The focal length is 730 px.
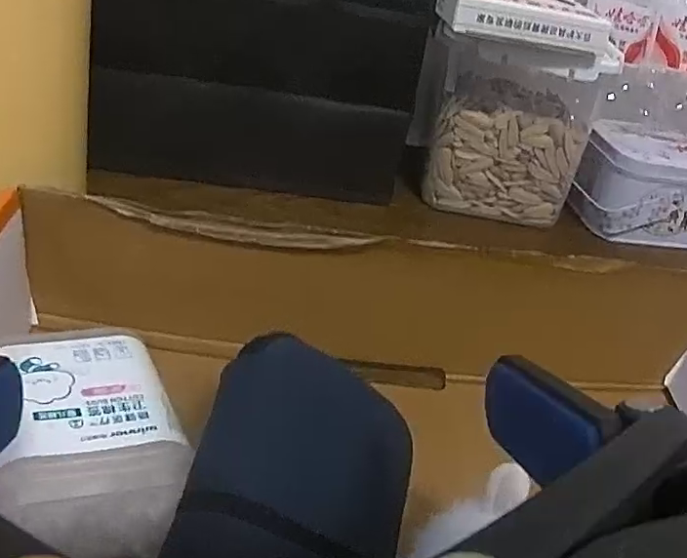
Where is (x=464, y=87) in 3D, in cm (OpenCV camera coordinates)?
(7.6, -11.5, 43.0)

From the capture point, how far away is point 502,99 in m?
0.43

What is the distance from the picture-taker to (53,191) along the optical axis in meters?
0.27

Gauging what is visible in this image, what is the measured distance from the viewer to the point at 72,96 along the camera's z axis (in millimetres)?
328

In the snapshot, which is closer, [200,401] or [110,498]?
[110,498]

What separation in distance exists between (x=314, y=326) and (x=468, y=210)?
0.20 metres

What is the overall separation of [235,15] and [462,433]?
0.876ft

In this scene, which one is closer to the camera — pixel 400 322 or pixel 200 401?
pixel 200 401

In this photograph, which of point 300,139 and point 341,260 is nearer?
point 341,260

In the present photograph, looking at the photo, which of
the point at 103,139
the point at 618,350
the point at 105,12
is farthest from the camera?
the point at 103,139

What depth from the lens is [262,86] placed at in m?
0.43

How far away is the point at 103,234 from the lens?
278 mm

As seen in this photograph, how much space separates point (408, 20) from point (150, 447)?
0.30 metres

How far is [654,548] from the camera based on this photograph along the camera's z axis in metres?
0.07

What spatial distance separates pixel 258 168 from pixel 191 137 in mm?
46

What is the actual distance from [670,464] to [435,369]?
0.782 feet

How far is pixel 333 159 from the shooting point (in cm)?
45.1

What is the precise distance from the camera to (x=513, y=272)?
0.30 metres

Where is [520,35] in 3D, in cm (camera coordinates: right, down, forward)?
(10.1, -13.1, 37.9)

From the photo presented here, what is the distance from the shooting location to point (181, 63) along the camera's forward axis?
0.42m

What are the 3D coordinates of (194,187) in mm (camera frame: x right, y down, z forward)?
(-94, -57, 451)

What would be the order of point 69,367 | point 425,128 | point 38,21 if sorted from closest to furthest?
point 69,367
point 38,21
point 425,128

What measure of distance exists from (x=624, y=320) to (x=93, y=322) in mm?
236
